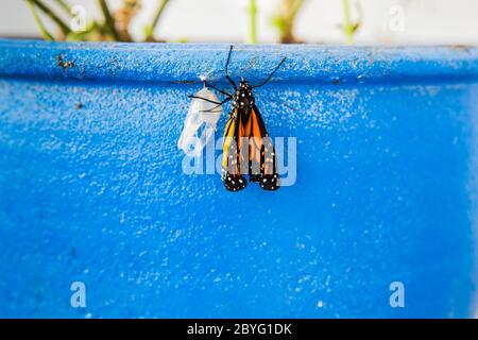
need width of the translucent chrysalis shell
No need to be exact.
=> 1cm
Report the depth value at the monarch butterfly. No need to be exact.
=> 25cm
What is the depth value of the translucent chrysalis shell? No need to be exact.
=> 25cm
Before I go further, how long is the monarch butterfly? No need to be exact.
=> 5cm
